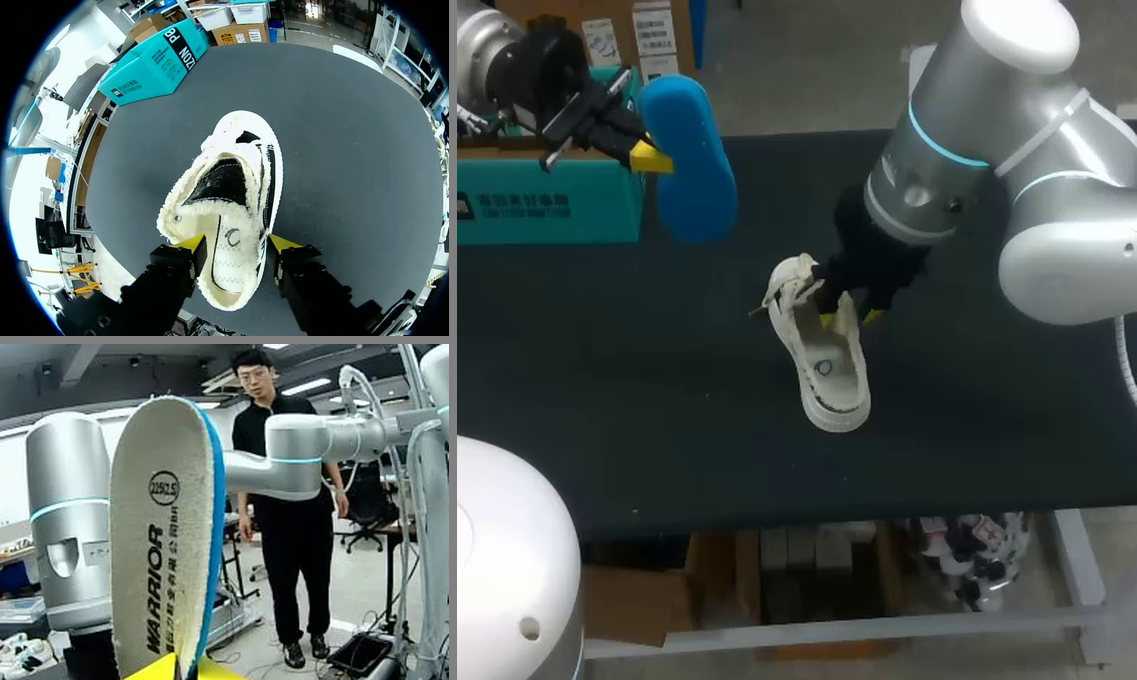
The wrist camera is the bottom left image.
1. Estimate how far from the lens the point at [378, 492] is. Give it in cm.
approx. 330.4 centimeters
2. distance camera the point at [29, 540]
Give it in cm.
approx. 401.8 centimeters
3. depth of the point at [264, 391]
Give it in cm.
approx. 141.8 centimeters
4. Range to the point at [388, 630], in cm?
approx. 119.1 centimeters
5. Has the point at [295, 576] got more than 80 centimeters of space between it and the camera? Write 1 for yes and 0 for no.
1
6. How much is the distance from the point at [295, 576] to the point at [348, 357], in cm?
approx. 475.8 centimeters
